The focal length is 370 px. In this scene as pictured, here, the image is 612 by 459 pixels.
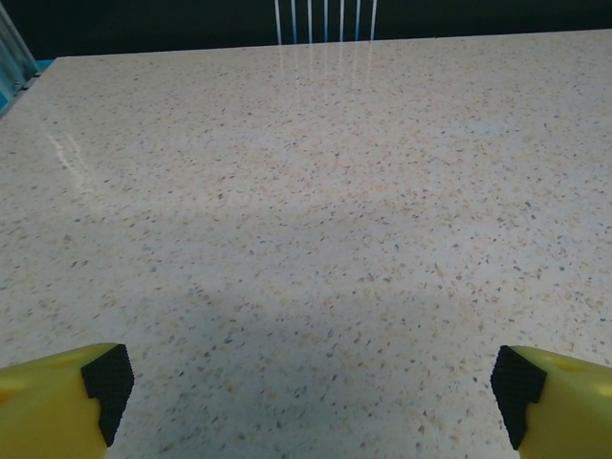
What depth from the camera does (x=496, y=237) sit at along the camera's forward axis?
0.232m

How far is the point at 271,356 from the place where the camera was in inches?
7.41

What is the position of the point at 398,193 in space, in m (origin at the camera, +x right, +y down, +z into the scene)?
(0.065, -0.025, 0.261)

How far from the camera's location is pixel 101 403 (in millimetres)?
83

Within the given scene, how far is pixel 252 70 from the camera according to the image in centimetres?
39.0

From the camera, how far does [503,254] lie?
0.223 m

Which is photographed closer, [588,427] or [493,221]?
[588,427]

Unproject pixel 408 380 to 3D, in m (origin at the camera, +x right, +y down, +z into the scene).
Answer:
(0.049, 0.073, 0.178)

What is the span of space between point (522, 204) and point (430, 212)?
0.208 feet

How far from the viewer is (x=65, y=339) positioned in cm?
19.9

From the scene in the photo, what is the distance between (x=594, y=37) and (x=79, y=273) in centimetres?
54.7

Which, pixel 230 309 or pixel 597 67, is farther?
pixel 597 67

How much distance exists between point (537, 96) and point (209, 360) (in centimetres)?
35.4

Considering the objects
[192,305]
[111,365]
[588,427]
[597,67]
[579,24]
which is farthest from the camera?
[579,24]

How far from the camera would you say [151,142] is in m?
0.312

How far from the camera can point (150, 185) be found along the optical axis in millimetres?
277

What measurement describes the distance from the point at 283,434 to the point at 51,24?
1.678 feet

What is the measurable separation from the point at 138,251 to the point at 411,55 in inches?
13.30

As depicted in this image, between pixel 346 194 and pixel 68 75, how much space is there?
1.145 feet

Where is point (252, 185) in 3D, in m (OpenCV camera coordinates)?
(-0.039, -0.031, 0.272)

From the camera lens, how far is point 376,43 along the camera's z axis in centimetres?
42.1

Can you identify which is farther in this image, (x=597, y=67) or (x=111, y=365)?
(x=597, y=67)

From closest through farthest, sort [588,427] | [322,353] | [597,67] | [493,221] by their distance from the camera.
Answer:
[588,427] → [322,353] → [493,221] → [597,67]
